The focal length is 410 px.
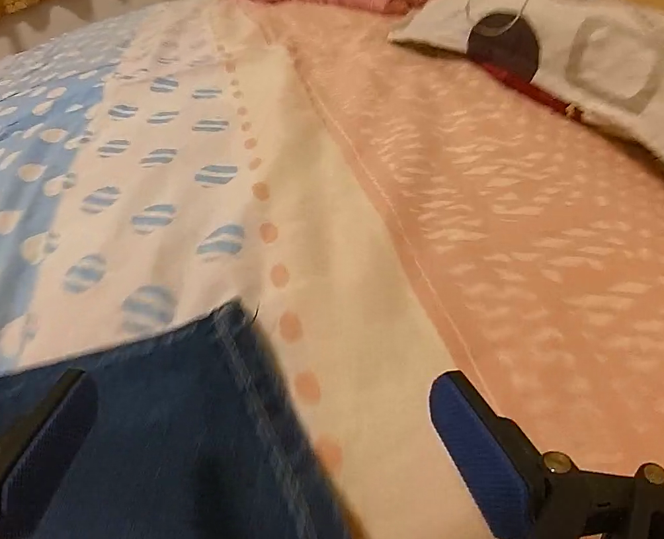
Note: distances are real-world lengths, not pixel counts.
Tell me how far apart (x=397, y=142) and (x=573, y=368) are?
194 mm

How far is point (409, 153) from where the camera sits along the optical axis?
27.7 centimetres

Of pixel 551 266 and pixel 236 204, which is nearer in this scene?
pixel 551 266

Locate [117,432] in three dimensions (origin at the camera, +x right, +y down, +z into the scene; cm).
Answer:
(-8.8, 7.1, 14.5)

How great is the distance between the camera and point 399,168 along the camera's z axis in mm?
265

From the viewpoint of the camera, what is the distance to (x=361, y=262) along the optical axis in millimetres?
214

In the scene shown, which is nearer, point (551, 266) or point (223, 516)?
point (223, 516)

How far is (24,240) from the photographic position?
0.229 meters

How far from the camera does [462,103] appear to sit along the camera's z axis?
320 millimetres

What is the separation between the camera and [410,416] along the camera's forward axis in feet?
0.521

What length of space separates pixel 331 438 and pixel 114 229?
0.188m

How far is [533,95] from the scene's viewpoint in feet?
1.066

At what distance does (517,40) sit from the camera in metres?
0.317

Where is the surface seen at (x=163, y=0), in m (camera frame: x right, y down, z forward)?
(-0.724, -1.246, 1.451)

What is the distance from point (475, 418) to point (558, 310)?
0.130 m

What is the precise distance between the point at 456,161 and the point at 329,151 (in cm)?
9.0

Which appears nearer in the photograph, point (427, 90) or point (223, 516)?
point (223, 516)

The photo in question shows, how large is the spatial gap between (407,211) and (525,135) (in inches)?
5.54

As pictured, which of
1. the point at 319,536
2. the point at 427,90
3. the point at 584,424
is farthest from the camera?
the point at 427,90

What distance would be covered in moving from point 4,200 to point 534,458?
385mm

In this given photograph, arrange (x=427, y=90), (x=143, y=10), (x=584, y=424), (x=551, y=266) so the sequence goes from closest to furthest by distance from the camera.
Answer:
(x=584, y=424) → (x=551, y=266) → (x=427, y=90) → (x=143, y=10)

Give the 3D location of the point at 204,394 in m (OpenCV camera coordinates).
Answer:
(-0.052, 0.054, 0.161)

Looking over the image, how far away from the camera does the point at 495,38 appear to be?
0.333 m
